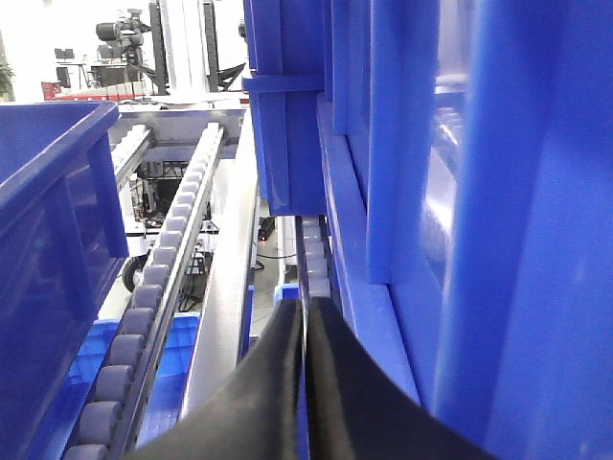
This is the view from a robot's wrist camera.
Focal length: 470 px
How far does the camera sit from the spot at [295, 183]? [m]
=> 0.581
Give me the direct distance from the spot at [37, 215] to the spot at [420, 177]. [m]
=> 0.272
Okay, the spot at [307, 20] versus the spot at [369, 299]: which one's closer to the camera?
=> spot at [369, 299]
